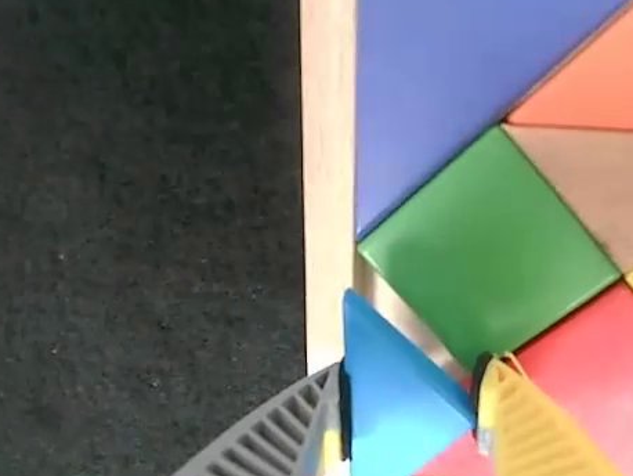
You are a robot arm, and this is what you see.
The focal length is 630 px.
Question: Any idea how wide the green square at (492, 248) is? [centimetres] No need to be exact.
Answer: 3 centimetres or so.

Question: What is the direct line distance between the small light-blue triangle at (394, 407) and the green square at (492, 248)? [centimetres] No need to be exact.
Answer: Straight line: 3 centimetres.

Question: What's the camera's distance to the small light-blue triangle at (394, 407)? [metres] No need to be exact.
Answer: 0.11 metres or so.

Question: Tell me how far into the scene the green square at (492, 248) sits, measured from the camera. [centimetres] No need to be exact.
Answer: Depth: 12 centimetres.

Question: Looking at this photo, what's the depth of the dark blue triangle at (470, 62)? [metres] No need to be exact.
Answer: Somewhere near 0.11 metres.

